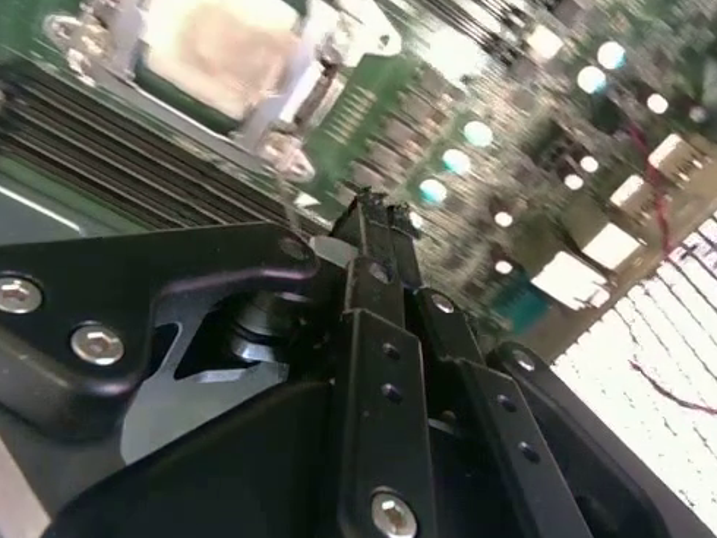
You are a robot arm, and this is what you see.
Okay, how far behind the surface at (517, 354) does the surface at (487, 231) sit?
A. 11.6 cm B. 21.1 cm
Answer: A
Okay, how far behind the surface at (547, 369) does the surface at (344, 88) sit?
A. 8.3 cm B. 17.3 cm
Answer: A
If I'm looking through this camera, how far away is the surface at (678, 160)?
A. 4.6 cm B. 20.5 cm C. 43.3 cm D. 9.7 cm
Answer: B
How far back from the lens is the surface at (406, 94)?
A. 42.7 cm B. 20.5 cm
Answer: B
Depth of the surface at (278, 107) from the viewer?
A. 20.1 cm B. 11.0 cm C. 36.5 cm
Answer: A
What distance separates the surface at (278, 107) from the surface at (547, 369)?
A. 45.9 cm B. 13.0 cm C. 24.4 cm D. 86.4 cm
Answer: B
